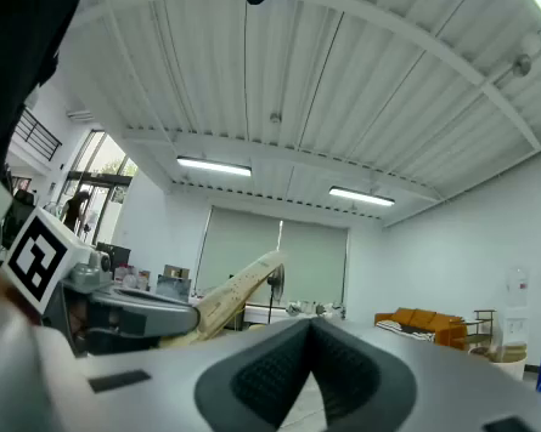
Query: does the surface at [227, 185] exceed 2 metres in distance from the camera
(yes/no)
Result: yes
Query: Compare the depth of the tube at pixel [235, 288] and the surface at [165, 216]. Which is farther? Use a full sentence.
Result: Comparing the surface at [165, 216] and the tube at pixel [235, 288], the more distant object is the surface at [165, 216].
